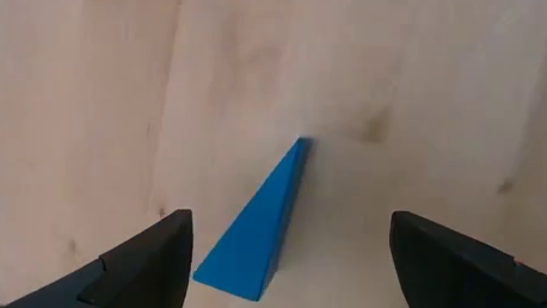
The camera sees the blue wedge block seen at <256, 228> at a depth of 137 mm.
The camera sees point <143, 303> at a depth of 71 mm.
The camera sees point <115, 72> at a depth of 172 mm.
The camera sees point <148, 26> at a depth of 168 mm.
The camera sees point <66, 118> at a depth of 178 mm.
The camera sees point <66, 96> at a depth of 177 mm.
